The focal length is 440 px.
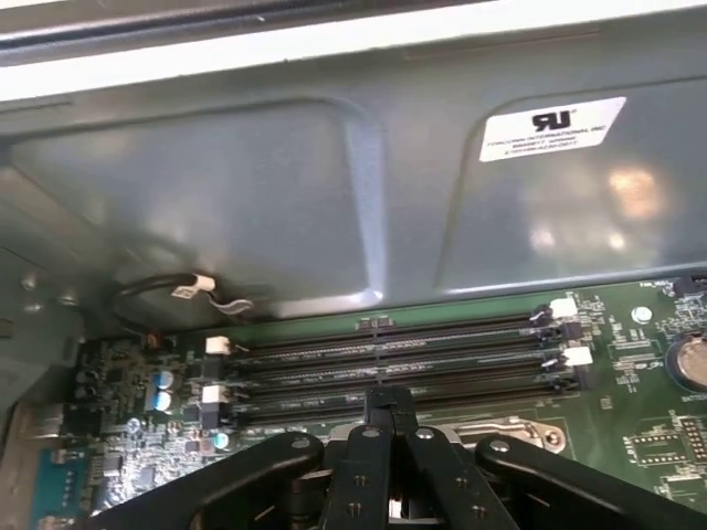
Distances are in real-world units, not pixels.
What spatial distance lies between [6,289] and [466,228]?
5.76 inches

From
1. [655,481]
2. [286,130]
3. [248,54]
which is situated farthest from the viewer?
[655,481]

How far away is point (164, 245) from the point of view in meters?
0.139

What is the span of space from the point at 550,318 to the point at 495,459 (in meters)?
0.097

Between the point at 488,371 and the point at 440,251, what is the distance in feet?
0.213

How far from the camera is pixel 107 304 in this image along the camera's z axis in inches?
6.04

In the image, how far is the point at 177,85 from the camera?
0.077 metres

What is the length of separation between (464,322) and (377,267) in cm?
5.4

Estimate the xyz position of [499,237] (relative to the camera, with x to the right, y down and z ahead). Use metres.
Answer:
(0.050, -0.011, 0.149)

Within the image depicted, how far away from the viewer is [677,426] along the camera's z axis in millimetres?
173

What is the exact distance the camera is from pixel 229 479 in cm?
9.1

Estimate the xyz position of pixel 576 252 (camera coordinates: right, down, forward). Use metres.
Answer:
(0.085, -0.007, 0.166)

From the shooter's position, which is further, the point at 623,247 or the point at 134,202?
the point at 623,247

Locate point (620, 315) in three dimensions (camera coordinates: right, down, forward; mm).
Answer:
(118, 20, 192)

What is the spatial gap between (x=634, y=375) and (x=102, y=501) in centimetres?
22.9

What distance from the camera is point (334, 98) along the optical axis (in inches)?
3.38

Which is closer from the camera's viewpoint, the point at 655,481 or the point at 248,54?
the point at 248,54

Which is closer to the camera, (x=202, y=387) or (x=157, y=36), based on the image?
(x=157, y=36)

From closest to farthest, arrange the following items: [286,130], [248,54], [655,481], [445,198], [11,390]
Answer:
[248,54] < [286,130] < [445,198] < [11,390] < [655,481]

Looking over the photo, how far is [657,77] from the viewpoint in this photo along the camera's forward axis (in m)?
0.088

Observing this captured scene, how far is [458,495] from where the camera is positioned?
8.4cm

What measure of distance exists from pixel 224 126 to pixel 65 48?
3.2 cm

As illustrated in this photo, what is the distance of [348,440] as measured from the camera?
0.112m
